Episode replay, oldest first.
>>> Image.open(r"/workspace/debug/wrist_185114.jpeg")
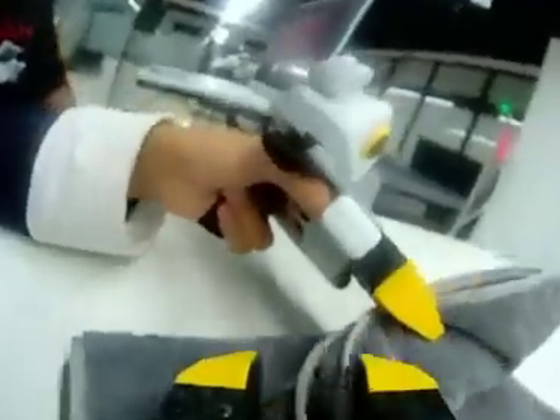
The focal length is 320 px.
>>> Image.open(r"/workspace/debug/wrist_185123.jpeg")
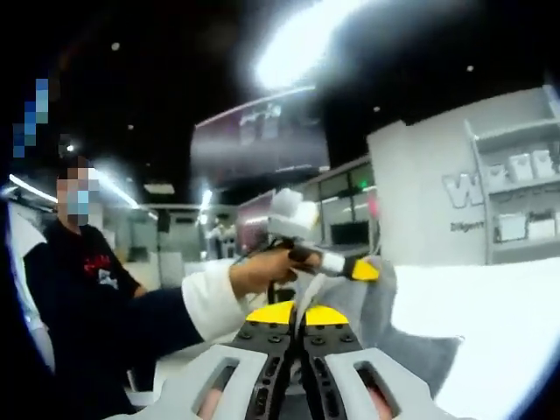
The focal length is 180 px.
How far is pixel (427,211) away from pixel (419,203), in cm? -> Just about 17.6 centimetres.
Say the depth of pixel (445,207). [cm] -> Around 185.9 centimetres.
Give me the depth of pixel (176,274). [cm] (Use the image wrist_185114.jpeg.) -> Estimated at 23.2 centimetres.
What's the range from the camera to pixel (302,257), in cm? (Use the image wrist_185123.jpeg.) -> It's about 26.0 centimetres away.
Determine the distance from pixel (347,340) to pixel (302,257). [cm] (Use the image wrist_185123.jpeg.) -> It's about 19.2 centimetres.
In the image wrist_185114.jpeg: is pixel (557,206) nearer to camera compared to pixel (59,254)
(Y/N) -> N.
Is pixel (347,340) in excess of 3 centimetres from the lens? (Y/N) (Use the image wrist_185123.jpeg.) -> Y.
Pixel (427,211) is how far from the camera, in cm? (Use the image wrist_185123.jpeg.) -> Looks like 208.8 centimetres.
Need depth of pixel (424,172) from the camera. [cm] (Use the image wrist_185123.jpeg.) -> 211.8 centimetres or so.
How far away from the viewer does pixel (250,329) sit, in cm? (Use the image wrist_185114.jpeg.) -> I'd say 20.8 centimetres.
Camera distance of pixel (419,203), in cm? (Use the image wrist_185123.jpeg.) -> That's 210.7 centimetres.
